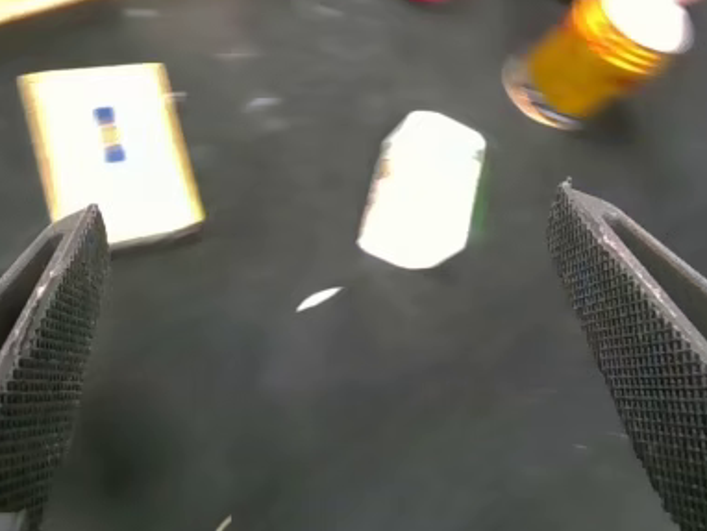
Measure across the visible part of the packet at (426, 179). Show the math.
Actual size ~ 9.3 cm
Endpoints: (404, 267), (444, 114)
Apparent size = sqrt((444 - 404)**2 + (267 - 114)**2) = 158 px
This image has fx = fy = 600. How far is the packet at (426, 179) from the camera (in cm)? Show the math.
Depth = focal length * actual size / apparent size = 600 * 9.3 / 158 = 35.3 cm
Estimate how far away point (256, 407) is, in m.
0.297
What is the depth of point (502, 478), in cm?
32.4
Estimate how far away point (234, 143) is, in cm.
34.7
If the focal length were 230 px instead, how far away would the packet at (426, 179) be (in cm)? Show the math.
Depth = focal length * actual size / apparent size = 230 * 9.3 / 158 = 13.5 cm
